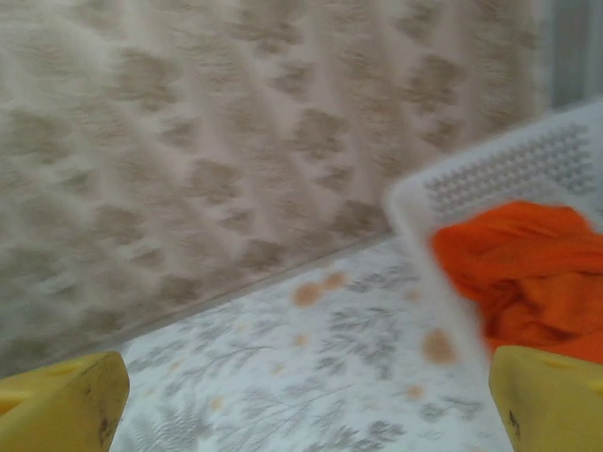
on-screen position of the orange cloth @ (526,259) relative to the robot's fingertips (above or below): above
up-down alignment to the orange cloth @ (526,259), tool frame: down: 102 millimeters
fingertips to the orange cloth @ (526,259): 324 millimeters
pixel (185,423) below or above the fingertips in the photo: below
